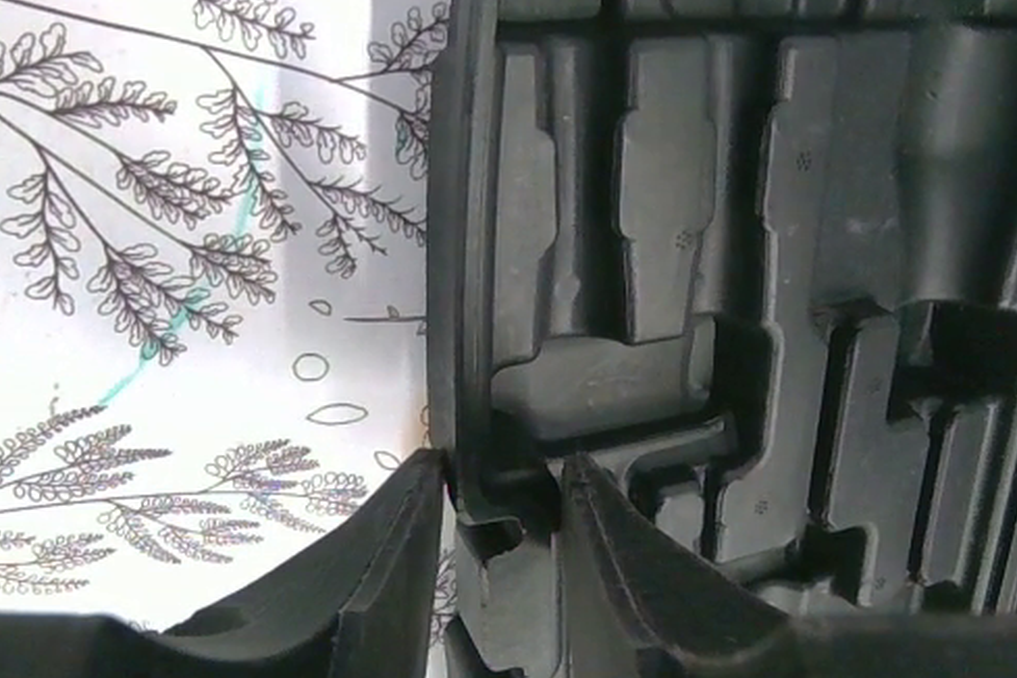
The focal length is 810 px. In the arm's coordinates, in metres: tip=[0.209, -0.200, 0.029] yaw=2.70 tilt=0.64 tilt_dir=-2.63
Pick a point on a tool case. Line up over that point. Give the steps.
Tool case: at (801, 142)
Going straight down, the gripper lands at: (497, 467)
Offset right in the picture ≈ 0.059 m
Offset up in the picture ≈ 0.056 m
Picture right, in the arm's axes = (cos(yaw), sin(yaw)) = (cos(2.70), sin(2.70)) = (-0.904, 0.427)
Picture up, in the arm's axes = (-sin(yaw), cos(yaw)) = (-0.427, -0.904)
Move = offset right × picture right + offset up × picture up = 0.059 × (-0.904, 0.427) + 0.056 × (-0.427, -0.904) = (-0.077, -0.025) m
New position = tip + move = (0.209, -0.200) + (-0.077, -0.025) = (0.132, -0.225) m
Distance to move = √((-0.077)² + (-0.025)²) = 0.081 m
Already lined up (within 0.02 m)? 0.081 ≥ 0.02, so no
